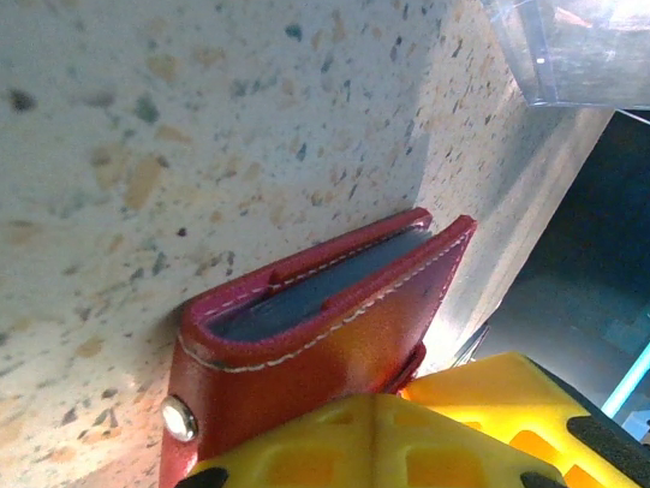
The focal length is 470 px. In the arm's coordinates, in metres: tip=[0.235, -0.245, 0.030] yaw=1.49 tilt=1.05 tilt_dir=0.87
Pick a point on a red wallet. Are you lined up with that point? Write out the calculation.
Red wallet: at (233, 390)
Going straight down, the gripper lands at: (288, 358)
Gap right in the image ≈ -0.014 m
Gap up in the image ≈ 0.038 m (as if seen from straight overhead; perspective puts the point's pixel below the landing spot)
Image right, in the arm's axes = (cos(yaw), sin(yaw)) = (cos(1.49), sin(1.49)) = (0.081, 0.997)
Image up, in the arm's axes = (-sin(yaw), cos(yaw)) = (-0.997, 0.081)
Move = gap right × image right + gap up × image up = -0.014 × (0.081, 0.997) + 0.038 × (-0.997, 0.081) = (-0.039, -0.011) m
New position = tip + move = (0.235, -0.245) + (-0.039, -0.011) = (0.196, -0.256) m
Distance to move = √((-0.039)² + (-0.011)²) = 0.041 m
Lined up (within 0.02 m)? 0.041 ≥ 0.02, so no
